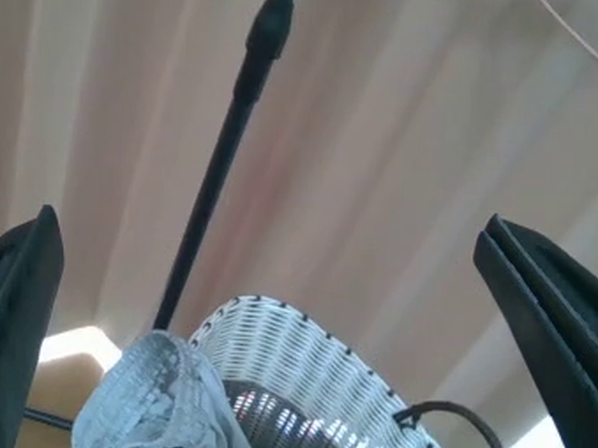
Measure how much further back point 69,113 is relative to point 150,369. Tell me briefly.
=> Behind point 150,369, at a greater camera distance, sits point 69,113, by 13.3 inches.
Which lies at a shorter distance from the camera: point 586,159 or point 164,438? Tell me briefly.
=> Looking at point 586,159 and point 164,438, what sits nearer the lens is point 164,438.
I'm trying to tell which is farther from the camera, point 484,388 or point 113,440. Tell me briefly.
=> Seen from the camera, of point 484,388 and point 113,440 the further one is point 484,388.
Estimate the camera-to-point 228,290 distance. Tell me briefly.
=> Seen from the camera, point 228,290 lies at a depth of 40.3 inches.
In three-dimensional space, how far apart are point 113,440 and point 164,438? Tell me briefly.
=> The direct distance between point 113,440 and point 164,438 works out to 2.4 inches.
